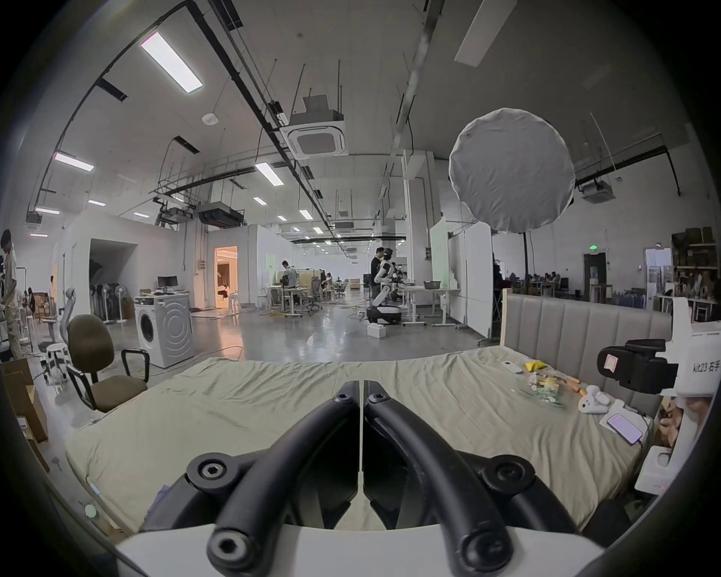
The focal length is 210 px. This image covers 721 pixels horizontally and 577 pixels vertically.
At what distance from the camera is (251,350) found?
2813 mm

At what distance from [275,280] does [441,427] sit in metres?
7.604

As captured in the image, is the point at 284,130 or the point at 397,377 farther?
the point at 284,130

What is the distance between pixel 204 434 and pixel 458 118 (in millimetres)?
6628

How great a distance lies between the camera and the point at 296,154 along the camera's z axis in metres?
3.237

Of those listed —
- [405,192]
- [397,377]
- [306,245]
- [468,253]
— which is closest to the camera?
[397,377]

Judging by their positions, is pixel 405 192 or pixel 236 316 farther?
pixel 405 192

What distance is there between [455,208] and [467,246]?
12.046 feet

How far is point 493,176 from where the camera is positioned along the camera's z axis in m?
1.032

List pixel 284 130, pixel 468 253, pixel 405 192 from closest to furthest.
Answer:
pixel 284 130 < pixel 468 253 < pixel 405 192

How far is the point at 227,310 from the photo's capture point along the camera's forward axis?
5.963 metres

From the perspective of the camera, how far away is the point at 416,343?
2.992 meters

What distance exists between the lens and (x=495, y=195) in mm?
1116

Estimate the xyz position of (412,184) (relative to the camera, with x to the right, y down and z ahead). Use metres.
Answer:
(1.619, -3.261, 6.034)

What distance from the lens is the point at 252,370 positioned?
1.005 metres

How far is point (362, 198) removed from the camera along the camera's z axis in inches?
317.07

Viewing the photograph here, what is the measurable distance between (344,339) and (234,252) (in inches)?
228.10

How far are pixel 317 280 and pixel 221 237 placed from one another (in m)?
4.008

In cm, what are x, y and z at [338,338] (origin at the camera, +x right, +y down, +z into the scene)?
(-36.8, 81.3, 345.0)

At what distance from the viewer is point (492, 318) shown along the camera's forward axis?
2619mm

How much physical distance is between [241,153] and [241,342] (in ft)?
18.484

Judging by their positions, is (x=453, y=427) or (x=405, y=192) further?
(x=405, y=192)

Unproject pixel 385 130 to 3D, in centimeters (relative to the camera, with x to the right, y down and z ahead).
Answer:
(67.2, -442.1, 485.7)
